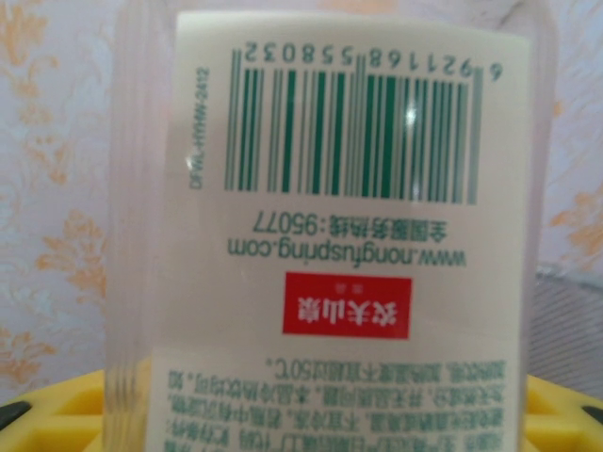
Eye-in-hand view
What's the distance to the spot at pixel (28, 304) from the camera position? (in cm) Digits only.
21.0

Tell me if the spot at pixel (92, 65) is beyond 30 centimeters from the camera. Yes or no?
No

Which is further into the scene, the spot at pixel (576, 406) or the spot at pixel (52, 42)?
spot at pixel (52, 42)

